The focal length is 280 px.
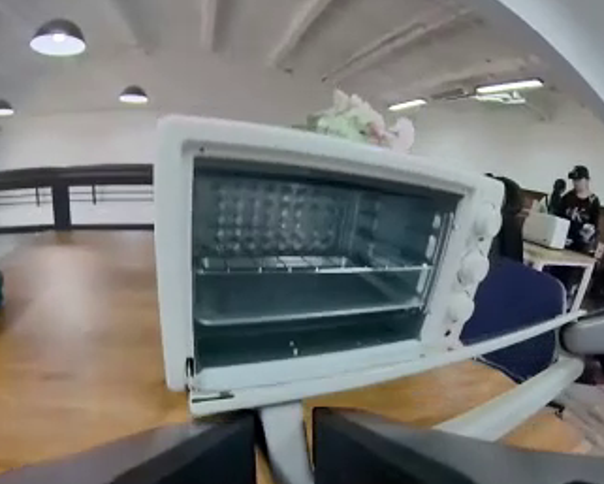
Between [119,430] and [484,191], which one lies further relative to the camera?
[484,191]

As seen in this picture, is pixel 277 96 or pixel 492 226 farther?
pixel 277 96

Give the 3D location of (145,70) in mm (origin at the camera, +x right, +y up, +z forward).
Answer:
(-2803, 3218, 4462)

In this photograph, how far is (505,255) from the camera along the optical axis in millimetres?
1051

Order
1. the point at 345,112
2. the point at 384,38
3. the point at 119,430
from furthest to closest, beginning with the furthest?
1. the point at 384,38
2. the point at 345,112
3. the point at 119,430

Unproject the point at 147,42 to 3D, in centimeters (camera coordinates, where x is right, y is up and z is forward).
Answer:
(-266.6, 362.3, 417.8)

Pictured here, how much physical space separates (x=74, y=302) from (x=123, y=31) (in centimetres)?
561.7

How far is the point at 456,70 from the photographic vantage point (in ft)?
14.02

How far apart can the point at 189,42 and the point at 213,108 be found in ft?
4.31

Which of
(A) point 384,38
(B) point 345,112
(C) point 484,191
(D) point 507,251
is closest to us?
(C) point 484,191

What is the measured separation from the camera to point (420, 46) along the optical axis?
3907 mm

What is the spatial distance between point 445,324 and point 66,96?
644.4 cm

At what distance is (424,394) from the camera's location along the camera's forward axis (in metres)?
0.32

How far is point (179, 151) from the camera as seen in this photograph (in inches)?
7.79

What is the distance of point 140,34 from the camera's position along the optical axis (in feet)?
12.82

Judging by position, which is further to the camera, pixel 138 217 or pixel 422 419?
pixel 138 217

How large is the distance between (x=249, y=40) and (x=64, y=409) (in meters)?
5.71

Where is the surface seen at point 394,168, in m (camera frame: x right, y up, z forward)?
(0.091, 0.073, 0.274)

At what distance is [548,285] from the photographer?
73.6 cm

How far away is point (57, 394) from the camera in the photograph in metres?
0.22

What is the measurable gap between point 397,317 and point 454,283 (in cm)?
9.2

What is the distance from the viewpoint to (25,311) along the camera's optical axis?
347 mm

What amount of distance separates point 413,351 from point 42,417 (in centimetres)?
45.7
